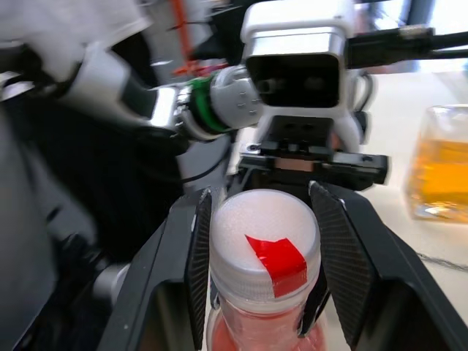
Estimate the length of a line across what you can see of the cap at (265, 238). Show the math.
Actual span ≈ 4.1 cm
Endpoints: (265, 189), (265, 312)
Span in the image = 312 - 189 = 123 px
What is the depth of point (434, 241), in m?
0.29
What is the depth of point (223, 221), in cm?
9.5
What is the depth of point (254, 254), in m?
0.08
